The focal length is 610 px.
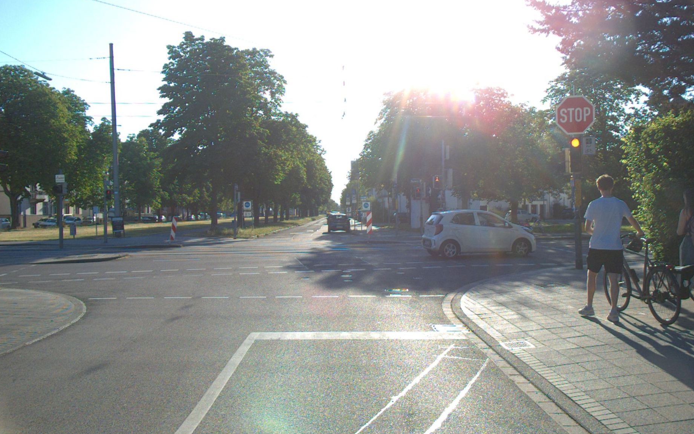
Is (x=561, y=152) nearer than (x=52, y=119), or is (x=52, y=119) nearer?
(x=561, y=152)

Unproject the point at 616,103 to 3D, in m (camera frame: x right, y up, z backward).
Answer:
(17.70, 7.10, -39.55)

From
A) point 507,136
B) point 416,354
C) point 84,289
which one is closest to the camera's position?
point 416,354

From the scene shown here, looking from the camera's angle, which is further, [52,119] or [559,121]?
[52,119]

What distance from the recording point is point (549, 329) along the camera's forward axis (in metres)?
7.89

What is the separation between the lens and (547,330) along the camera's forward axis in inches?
308

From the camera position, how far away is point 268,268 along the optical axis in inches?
658

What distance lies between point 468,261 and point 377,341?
1075 cm

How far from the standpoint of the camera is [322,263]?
17809mm

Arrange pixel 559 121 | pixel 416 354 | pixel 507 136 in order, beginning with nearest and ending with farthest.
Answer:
pixel 416 354
pixel 559 121
pixel 507 136

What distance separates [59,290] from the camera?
13007mm

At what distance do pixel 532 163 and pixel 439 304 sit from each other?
28.5 meters

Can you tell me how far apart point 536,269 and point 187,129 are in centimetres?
3060

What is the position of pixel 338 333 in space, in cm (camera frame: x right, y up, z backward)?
(-11, -146, -807)

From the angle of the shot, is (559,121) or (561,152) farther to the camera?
(561,152)

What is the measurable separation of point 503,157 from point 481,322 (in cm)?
3143

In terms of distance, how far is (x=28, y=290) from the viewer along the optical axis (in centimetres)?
1264

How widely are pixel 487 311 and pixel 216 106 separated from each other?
1459 inches

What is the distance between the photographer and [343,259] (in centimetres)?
1878

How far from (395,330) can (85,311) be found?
4.94 metres

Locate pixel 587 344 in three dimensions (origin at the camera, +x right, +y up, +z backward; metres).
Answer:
(2.72, -1.38, -6.86)

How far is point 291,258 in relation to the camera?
63.3 feet

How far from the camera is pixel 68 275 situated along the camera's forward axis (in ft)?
51.8
